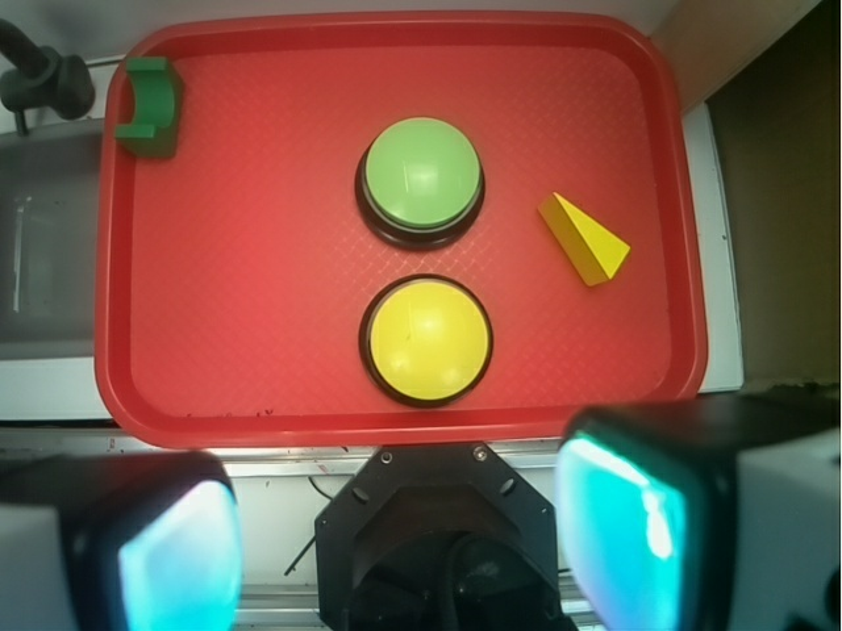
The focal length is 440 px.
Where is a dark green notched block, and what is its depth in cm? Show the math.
Position in the image: (150, 107)
Edge pixels: (144, 157), (153, 56)
Size in the image = sqrt((153 - 144)**2 + (157 - 56)**2) = 101 px
Physical size ~ 7.1 cm
Distance from the camera = focal length * physical size / size in the image = 440 * 7.1 / 101 = 30.9 cm
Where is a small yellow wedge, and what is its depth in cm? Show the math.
Position in the image: (583, 239)
Edge pixels: (539, 213), (616, 271)
Size in the image = sqrt((616 - 539)**2 + (271 - 213)**2) = 96 px
Physical size ~ 6.8 cm
Distance from the camera = focal length * physical size / size in the image = 440 * 6.8 / 96 = 31.2 cm
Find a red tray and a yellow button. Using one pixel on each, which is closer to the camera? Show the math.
Red tray: pixel (237, 316), depth ~ 30.9 cm
Yellow button: pixel (426, 338), depth ~ 27.5 cm
Depths: 27.5 < 30.9
Closer: yellow button
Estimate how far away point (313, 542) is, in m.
0.299
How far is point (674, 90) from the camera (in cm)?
31.4
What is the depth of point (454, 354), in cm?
27.6
